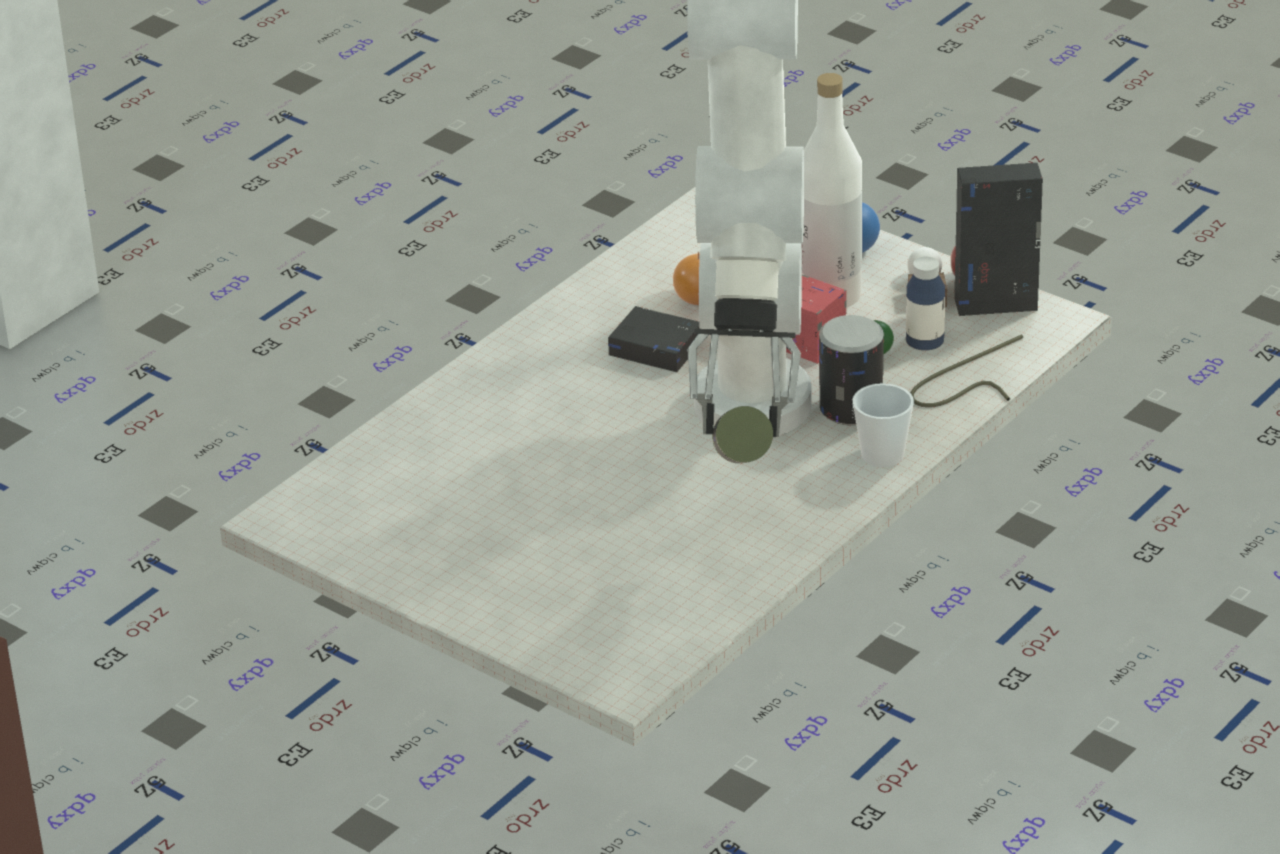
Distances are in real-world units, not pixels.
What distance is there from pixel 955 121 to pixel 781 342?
2.080 m

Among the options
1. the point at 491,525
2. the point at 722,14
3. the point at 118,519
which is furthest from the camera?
the point at 118,519

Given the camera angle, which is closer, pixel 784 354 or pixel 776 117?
pixel 776 117

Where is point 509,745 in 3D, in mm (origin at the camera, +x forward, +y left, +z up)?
(4841, 176, -429)

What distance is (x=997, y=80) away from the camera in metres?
6.234

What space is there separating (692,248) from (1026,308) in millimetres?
434

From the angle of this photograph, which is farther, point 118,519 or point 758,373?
point 118,519

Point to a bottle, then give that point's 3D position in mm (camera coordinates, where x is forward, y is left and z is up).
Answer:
[925, 306], at (4251, -338, 143)

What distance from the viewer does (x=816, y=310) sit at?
4.236m

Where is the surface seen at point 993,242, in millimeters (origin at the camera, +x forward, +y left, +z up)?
(4286, -422, 220)

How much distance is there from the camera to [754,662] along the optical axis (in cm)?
496.7

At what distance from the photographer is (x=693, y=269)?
14.262ft

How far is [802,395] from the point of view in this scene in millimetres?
4160

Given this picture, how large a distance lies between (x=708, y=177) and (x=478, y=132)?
92.82 inches

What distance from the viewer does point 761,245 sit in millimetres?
3839

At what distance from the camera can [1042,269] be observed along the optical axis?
574.5cm

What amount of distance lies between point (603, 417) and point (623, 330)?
144 mm

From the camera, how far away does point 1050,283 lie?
5.712 metres
